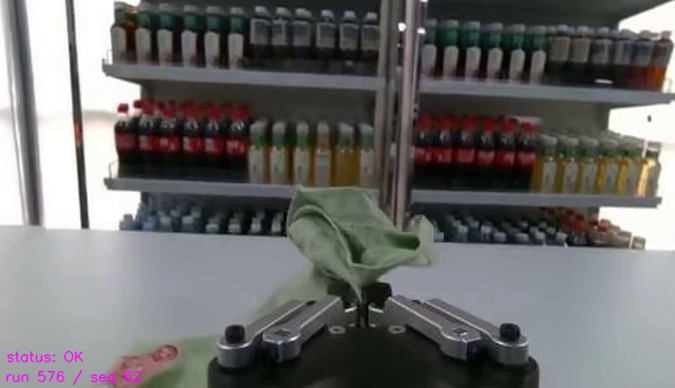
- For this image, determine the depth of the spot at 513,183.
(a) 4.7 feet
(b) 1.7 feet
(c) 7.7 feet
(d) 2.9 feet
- (a) 4.7 feet
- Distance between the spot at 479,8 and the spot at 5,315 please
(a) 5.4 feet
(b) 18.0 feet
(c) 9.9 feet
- (a) 5.4 feet
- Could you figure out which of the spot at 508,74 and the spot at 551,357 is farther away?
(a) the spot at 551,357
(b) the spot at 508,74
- (b) the spot at 508,74
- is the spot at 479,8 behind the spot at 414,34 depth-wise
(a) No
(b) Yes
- (b) Yes
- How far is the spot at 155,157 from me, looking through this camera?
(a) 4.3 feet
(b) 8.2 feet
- (a) 4.3 feet
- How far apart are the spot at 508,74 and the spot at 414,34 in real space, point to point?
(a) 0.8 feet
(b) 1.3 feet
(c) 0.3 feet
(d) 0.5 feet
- (b) 1.3 feet
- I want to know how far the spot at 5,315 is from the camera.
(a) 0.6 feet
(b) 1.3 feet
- (b) 1.3 feet
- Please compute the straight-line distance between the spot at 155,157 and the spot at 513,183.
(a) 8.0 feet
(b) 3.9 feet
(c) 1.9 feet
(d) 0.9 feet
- (b) 3.9 feet
